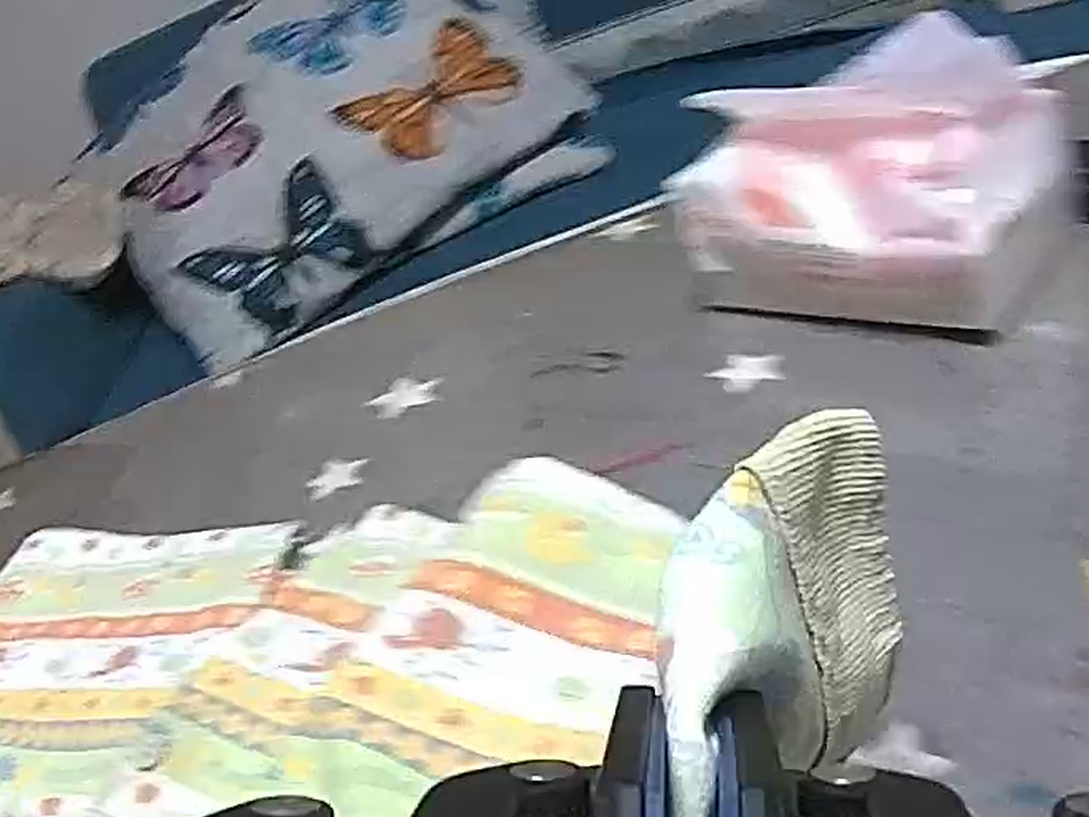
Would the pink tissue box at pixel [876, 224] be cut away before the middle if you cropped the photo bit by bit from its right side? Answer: yes
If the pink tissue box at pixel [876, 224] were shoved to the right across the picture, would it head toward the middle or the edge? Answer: the edge
